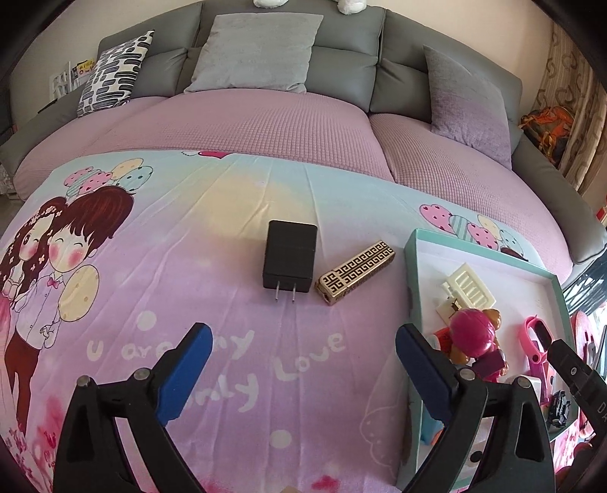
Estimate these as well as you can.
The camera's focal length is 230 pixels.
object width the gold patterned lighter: 0.9 inches
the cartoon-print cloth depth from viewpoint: 7.3 inches
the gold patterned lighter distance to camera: 7.4 inches
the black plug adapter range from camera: 7.0 inches
